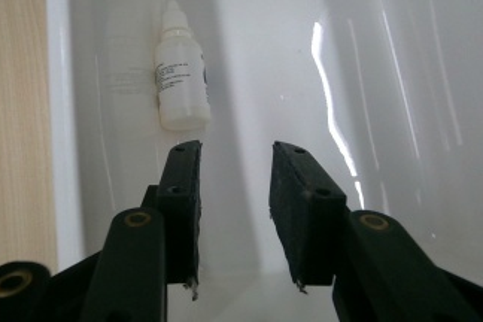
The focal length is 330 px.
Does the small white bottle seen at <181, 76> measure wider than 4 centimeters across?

no

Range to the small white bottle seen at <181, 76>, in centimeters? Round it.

20 centimeters

